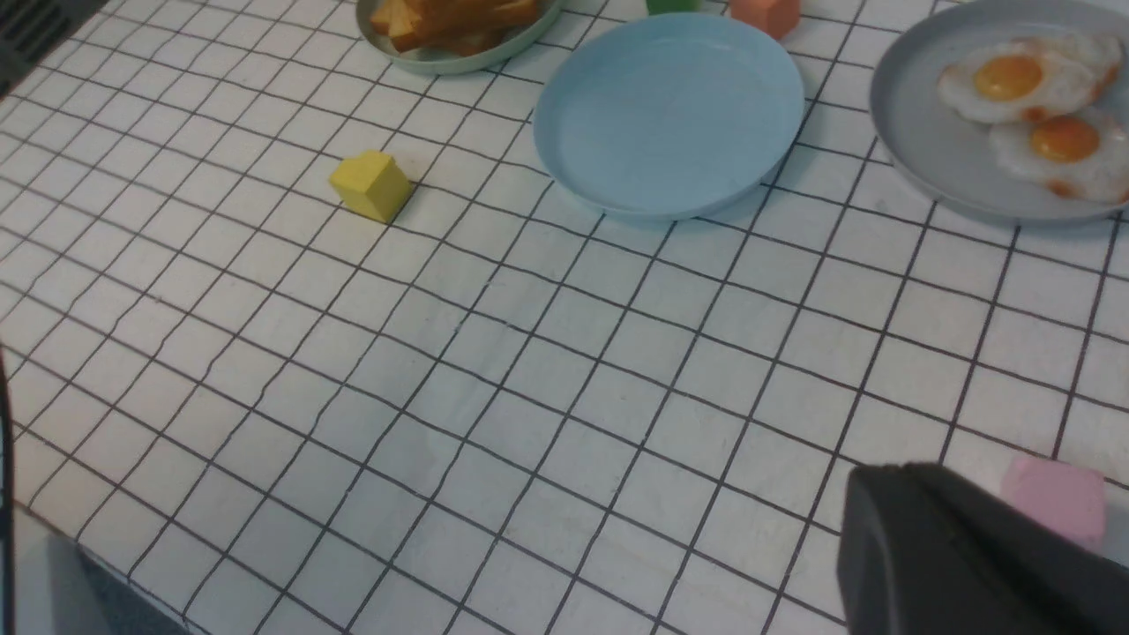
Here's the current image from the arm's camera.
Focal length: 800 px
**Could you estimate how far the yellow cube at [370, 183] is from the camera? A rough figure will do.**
Depth: 55 centimetres.

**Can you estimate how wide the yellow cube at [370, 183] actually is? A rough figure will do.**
Roughly 5 centimetres.

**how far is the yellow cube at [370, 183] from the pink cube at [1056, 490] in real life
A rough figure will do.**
Around 44 centimetres.

